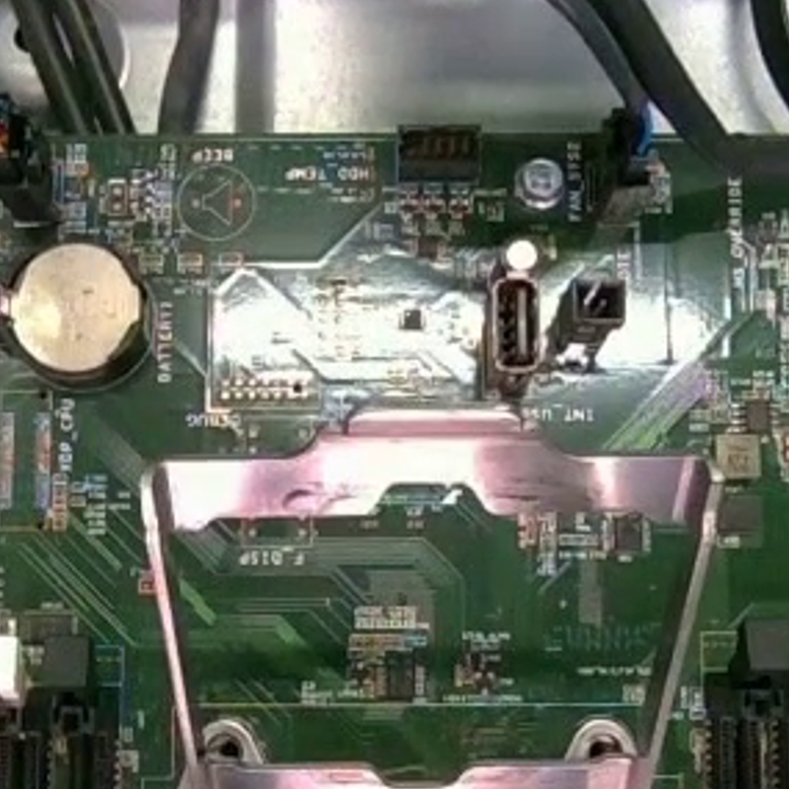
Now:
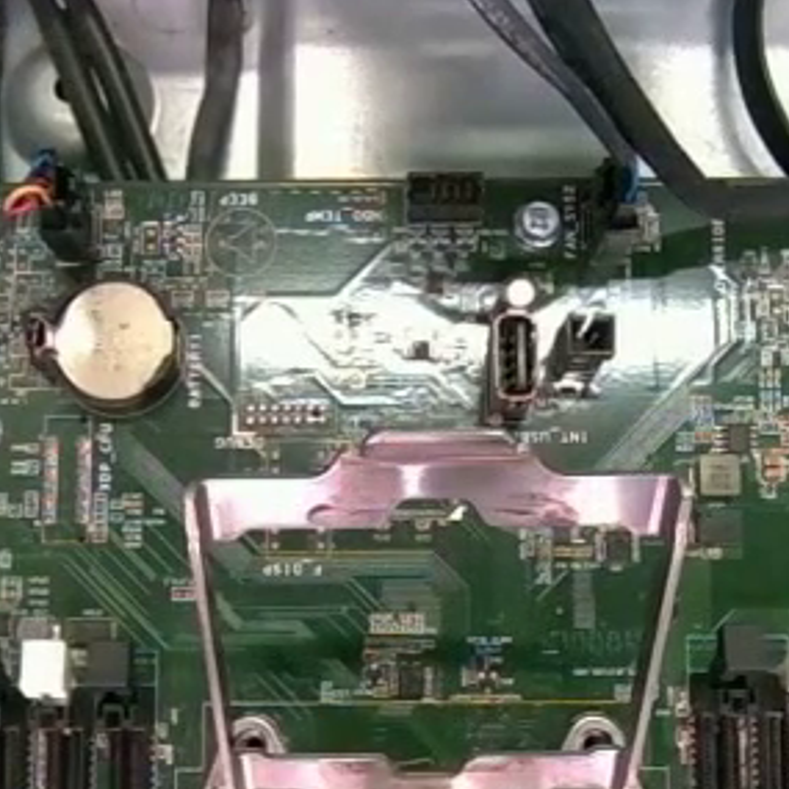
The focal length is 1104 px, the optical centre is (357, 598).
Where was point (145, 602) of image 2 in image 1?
[110, 594]
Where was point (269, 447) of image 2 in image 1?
[246, 424]
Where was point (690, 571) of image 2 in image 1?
[712, 559]
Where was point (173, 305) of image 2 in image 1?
[140, 270]
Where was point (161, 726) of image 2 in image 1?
[127, 731]
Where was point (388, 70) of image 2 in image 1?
[377, 19]
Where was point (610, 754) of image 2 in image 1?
[619, 762]
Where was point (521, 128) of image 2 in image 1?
[521, 82]
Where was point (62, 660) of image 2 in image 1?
[15, 657]
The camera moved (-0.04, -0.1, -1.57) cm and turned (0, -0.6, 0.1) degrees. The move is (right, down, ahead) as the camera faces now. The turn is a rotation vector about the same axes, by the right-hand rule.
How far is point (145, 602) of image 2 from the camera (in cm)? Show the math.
In image 1: (110, 594)
Lens distortion: small
With the camera's turn undone = (110, 594) rotated by (0, 0.6, -0.1) degrees = (122, 594)
Shift in x = 122 - 145 = -23 px
Pixels from centre = 122 - 357 = -235 px
Depth = (focal length · move right - pixels from centre · move ahead) / shift = (1104 · (-0.04) - (-235) · (-1.57)) / (-23) = (-44.16 - 368.95) / (-23) = -413.11 / (-23) = 18.0 cm
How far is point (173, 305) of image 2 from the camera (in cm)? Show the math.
In image 1: (140, 270)
Lens distortion: small
With the camera's turn undone = (140, 270) rotated by (0, 0.6, -0.1) degrees = (151, 271)
Shift in y = 271 - 305 = -34 px
Pixels from centre = 271 - 598 = -327 px
Depth = (focal length · move down - pixels from centre · move ahead) / shift = (1104 · (-0.1) - (-327) · (-1.57)) / (-34) = (-110.4 - 513.39) / (-34) = -623.79 / (-34) = 18.3 cm
